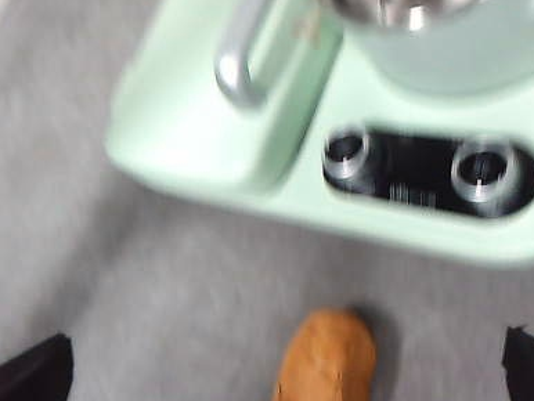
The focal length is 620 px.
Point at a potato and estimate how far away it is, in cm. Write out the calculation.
Pixel: (321, 390)
Edges: (276, 380), (368, 395)
Apparent span = sqrt((368 - 276)^2 + (395 - 380)^2) = 93 px
Actual span: about 5.6 cm
Distance = focal length * actual span / apparent span = 620 * 5.6 / 93 = 37.3 cm
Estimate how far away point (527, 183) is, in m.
0.33
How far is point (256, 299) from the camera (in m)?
0.46
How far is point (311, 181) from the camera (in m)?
0.40
